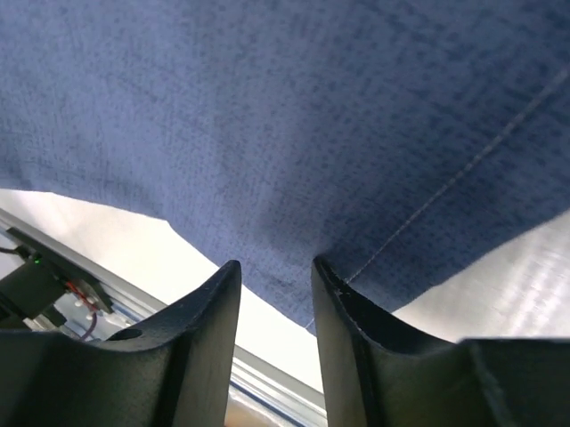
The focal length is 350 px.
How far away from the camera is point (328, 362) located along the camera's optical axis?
0.320 feet

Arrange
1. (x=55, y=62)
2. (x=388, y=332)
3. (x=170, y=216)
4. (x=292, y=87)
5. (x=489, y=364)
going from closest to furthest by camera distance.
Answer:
(x=489, y=364) < (x=388, y=332) < (x=292, y=87) < (x=55, y=62) < (x=170, y=216)

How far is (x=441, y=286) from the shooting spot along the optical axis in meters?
0.117

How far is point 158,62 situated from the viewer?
12.4 cm

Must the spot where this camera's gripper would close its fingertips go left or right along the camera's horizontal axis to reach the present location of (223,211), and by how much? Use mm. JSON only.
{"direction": "left", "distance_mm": 25}

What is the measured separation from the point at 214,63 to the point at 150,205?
0.355 feet

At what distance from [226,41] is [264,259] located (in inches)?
3.80

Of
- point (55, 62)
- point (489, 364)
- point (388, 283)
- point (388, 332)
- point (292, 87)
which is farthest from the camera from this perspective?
point (55, 62)

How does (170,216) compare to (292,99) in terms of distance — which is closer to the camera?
(292,99)

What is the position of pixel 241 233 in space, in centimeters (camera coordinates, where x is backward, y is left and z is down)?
(-16.3, 2.0, 0.8)

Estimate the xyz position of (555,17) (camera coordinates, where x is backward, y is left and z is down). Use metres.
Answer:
(-0.064, -0.050, -0.037)

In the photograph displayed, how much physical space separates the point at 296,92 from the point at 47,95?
0.471ft

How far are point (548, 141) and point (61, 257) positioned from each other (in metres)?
0.473

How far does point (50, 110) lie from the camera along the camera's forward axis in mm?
180

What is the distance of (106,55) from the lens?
0.445 ft

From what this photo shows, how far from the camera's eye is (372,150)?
10.1 centimetres

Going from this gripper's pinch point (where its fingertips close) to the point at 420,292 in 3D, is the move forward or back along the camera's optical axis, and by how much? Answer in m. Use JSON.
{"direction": "back", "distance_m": 0.026}

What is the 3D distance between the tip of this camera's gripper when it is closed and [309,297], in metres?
0.030

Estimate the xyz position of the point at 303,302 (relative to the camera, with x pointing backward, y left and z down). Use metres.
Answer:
(-0.171, -0.009, 0.042)

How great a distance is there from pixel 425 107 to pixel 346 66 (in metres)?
0.022

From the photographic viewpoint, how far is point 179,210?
0.181m

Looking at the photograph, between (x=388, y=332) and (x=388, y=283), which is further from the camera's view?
(x=388, y=283)

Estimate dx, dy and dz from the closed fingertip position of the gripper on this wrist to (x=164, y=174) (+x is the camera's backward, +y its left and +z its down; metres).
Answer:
(-0.020, 0.055, -0.040)

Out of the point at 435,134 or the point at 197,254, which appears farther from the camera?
the point at 197,254

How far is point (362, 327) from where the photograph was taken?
7.8 cm

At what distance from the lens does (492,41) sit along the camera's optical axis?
0.071 metres

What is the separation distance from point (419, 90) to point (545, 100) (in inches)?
1.02
